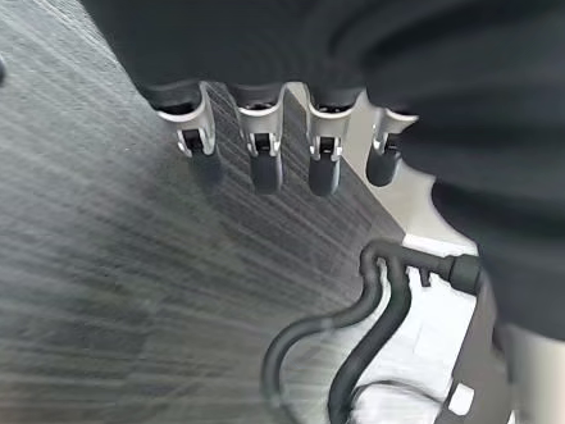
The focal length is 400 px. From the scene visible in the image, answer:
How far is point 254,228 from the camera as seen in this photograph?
855 mm

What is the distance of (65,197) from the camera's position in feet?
2.097

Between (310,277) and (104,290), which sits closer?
(104,290)

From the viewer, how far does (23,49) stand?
56.7 cm

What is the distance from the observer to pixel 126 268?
71.0cm

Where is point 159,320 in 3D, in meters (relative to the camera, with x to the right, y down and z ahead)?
(-0.228, 0.204, 0.763)

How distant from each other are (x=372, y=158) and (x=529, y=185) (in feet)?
0.360

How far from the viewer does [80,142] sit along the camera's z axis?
2.092ft

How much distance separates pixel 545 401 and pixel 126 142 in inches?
26.47

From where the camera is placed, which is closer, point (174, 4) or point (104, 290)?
point (174, 4)

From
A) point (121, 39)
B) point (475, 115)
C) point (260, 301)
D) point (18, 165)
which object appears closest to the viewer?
point (475, 115)

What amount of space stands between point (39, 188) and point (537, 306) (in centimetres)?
67.4

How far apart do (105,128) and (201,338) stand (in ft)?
1.430

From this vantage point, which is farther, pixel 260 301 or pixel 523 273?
pixel 260 301

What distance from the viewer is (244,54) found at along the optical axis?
0.278 ft

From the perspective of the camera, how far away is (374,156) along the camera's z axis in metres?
0.162

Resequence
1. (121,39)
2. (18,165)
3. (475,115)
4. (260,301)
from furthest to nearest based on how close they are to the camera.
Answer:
1. (260,301)
2. (18,165)
3. (121,39)
4. (475,115)

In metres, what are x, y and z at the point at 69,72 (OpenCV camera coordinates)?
(-0.294, -0.194, 0.608)

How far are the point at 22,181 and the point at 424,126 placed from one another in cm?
65.4

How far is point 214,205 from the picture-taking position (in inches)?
31.07

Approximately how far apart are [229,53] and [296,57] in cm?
1.4

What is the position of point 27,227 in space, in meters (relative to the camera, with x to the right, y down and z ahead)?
(-0.362, 0.024, 0.615)

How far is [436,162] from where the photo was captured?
0.234ft
